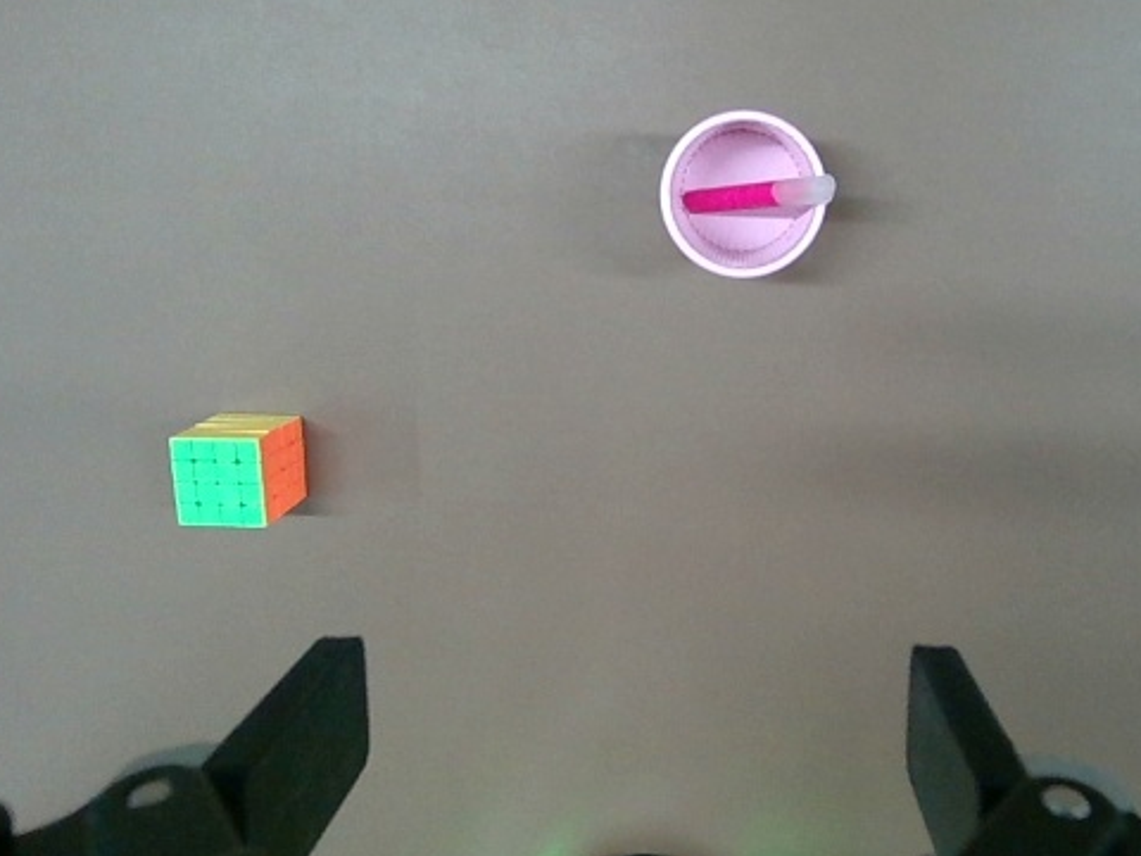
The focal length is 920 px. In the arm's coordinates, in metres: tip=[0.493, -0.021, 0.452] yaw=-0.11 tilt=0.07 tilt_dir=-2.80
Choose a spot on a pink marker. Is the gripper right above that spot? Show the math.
Pink marker: pixel (738, 198)
Spot straight below the gripper: (724, 356)
Gap right in the image ~ 0.012 m
Gap up in the image ~ 0.102 m
Image right, in the arm's axes = (cos(yaw), sin(yaw)) = (cos(-0.11), sin(-0.11)) = (0.994, -0.110)
Image up, in the arm's axes = (-sin(yaw), cos(yaw)) = (0.110, 0.994)
Move = gap right * image right + gap up * image up = 0.012 * (0.994, -0.110) + 0.102 * (0.110, 0.994) = (0.023, 0.100) m
Target = tip + move = (0.493, -0.021) + (0.023, 0.100) = (0.516, 0.079) m
Length of the move = sqrt(0.023**2 + 0.100**2) = 0.103 m
Lined up (within 0.02 m)? 0.103 >= 0.02, so no
